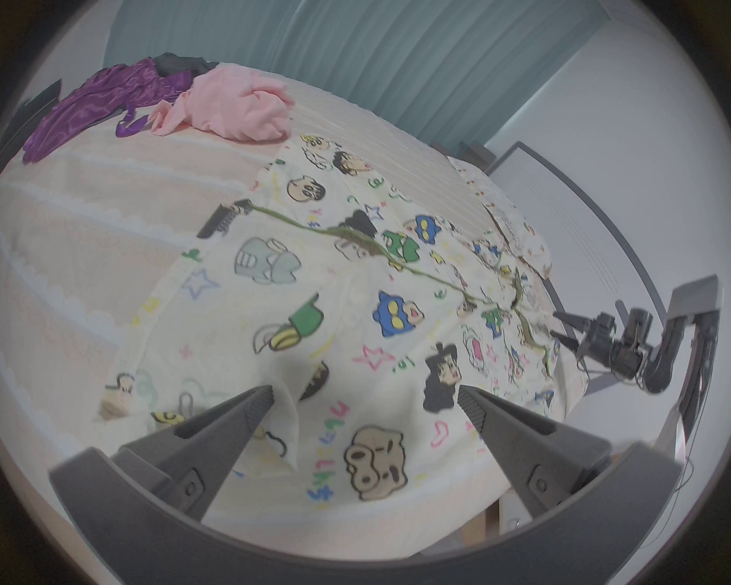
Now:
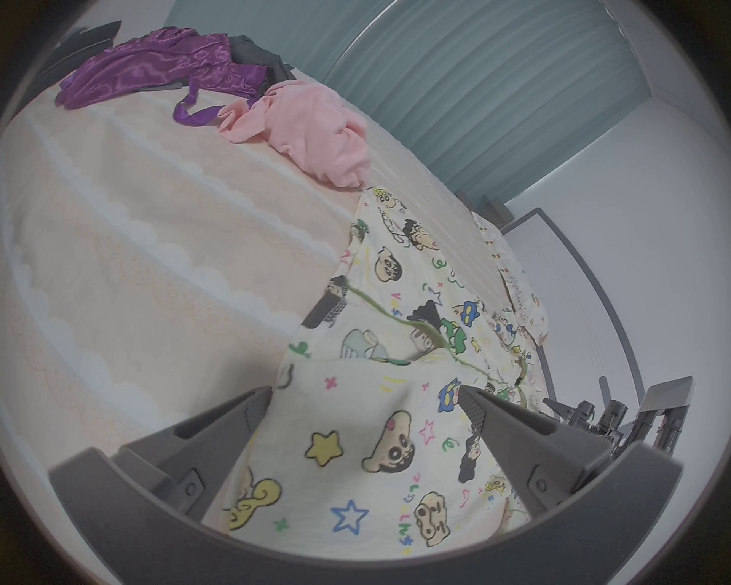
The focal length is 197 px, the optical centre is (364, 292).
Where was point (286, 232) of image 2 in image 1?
[199, 180]
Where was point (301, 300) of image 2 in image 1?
[202, 222]
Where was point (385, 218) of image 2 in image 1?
[308, 154]
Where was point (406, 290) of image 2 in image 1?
[329, 206]
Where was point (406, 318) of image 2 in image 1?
[325, 228]
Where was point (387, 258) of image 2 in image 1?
[308, 184]
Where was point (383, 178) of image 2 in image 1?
[321, 130]
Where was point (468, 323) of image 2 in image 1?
[430, 240]
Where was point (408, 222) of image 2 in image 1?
[337, 154]
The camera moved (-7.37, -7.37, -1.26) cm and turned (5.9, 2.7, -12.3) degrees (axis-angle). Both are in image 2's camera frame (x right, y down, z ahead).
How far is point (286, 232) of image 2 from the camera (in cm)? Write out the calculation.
In image 1: (199, 180)
Lens distortion: too large to triangulate
Estimated depth ~ 15.4 cm
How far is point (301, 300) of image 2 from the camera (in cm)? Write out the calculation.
In image 1: (202, 222)
Lens distortion: too large to triangulate
Estimated depth ~ 13.4 cm
